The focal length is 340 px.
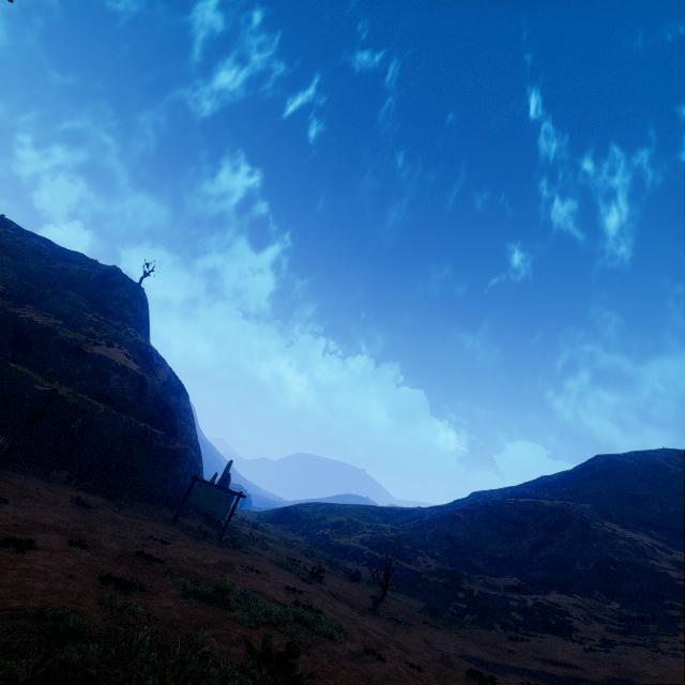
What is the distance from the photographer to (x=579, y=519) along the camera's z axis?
2730cm

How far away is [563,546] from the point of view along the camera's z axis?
2519cm

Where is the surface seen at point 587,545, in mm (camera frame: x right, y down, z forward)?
(17338, 14379, 24281)

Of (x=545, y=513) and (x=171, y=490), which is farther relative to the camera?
(x=545, y=513)

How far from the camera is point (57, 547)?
684 centimetres

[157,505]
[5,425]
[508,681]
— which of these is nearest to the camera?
[508,681]

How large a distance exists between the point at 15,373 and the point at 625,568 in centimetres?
3481

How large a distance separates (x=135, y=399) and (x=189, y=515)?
807 cm

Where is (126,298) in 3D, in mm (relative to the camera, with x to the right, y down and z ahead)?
(-25935, -5342, 41188)

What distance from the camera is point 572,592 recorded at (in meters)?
19.6

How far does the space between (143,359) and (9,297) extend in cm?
1015

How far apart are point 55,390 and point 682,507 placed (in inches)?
1892

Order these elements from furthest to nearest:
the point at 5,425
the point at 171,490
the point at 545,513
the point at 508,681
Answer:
the point at 545,513 → the point at 171,490 → the point at 5,425 → the point at 508,681

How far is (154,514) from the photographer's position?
16375 mm

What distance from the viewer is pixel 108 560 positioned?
7.20m

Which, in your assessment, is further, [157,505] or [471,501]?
[471,501]

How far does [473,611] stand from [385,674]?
15.3m

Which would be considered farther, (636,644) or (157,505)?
(157,505)

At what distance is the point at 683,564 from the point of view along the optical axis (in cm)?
2108

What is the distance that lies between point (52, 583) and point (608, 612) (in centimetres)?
2382

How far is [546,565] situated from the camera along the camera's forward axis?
77.8 feet

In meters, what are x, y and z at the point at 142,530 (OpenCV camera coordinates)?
(-6.84, 6.44, 11.74)

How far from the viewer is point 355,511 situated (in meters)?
51.2
